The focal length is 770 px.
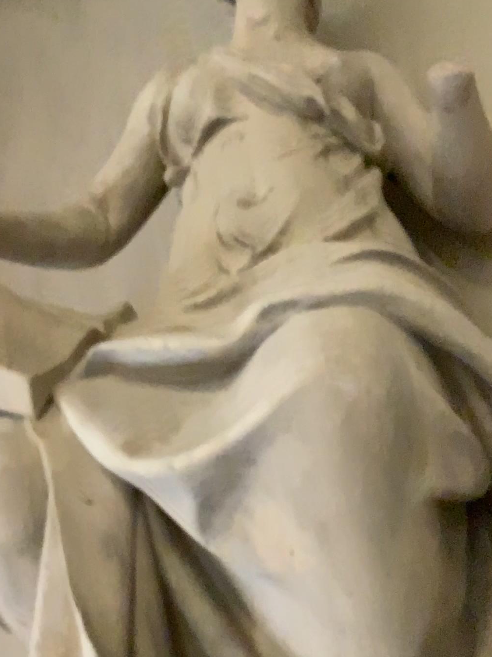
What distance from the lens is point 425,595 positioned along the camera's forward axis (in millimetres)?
1106

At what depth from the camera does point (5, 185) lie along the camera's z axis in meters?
2.93

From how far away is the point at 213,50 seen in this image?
240 centimetres

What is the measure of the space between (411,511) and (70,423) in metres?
0.58

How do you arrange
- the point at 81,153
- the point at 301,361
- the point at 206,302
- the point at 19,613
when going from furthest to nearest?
the point at 81,153
the point at 206,302
the point at 19,613
the point at 301,361

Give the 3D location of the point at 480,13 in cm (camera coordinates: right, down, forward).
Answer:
(80, -107, 266)

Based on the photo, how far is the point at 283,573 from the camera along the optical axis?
1.08 m

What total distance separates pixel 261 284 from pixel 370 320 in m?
0.38

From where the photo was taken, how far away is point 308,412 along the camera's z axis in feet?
3.42

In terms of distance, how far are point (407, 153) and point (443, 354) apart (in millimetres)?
1166

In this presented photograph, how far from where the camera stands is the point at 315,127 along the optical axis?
6.80ft

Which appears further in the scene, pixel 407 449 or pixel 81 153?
pixel 81 153

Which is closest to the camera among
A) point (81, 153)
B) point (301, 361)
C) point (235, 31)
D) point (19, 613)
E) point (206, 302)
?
point (301, 361)

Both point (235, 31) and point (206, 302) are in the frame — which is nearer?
point (206, 302)

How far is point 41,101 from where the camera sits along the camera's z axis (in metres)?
3.11

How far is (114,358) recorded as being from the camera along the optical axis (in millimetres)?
1462

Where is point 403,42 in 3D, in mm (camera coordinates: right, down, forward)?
(574, -1038, 2843)

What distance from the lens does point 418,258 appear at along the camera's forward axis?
231 cm

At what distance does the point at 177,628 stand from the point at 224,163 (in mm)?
1211

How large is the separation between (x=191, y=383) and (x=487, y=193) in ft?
3.80

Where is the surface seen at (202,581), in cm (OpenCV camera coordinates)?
(-7, 41, 123)

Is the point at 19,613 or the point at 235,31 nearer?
the point at 19,613

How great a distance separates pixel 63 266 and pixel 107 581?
45.3 inches
